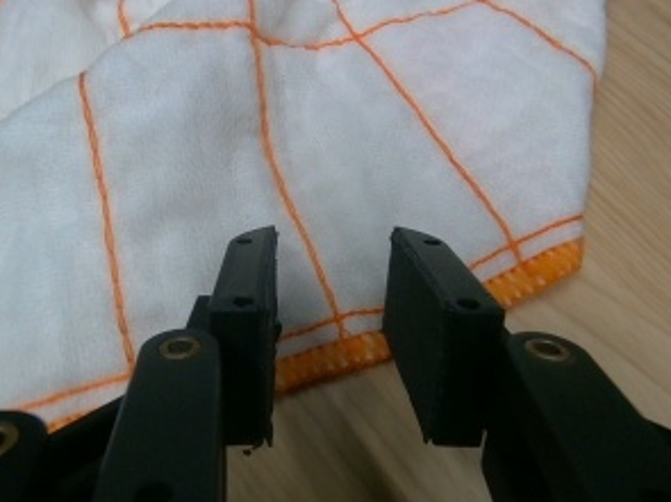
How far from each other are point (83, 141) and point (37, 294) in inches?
1.44

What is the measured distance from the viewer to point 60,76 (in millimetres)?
132

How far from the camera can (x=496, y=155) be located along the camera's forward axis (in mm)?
134

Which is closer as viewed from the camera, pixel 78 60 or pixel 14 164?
pixel 14 164

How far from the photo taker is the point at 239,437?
0.074 meters

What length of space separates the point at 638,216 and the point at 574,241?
0.066 ft

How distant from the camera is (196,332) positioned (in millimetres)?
69

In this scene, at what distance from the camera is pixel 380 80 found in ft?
0.436

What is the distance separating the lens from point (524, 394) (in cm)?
6.4

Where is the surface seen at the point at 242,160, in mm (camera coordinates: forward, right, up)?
(112, -22, 21)

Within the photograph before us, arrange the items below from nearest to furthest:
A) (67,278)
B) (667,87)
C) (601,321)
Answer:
1. (67,278)
2. (601,321)
3. (667,87)

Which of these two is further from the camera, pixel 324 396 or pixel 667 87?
pixel 667 87

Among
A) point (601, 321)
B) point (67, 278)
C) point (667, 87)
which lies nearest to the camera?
point (67, 278)

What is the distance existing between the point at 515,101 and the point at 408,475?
0.336 ft

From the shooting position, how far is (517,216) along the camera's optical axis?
12.8 cm

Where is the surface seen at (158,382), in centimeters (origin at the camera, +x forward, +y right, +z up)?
(5.9, -2.2, -1.6)

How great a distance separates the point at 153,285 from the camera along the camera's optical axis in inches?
3.70

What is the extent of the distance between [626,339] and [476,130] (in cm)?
6.2

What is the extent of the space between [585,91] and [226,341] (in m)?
0.128

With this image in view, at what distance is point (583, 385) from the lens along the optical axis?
0.065 metres

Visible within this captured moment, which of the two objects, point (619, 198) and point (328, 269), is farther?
point (619, 198)

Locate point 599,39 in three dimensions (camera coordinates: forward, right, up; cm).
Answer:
(15.7, 7.9, 6.4)

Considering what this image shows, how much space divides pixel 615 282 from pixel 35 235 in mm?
130
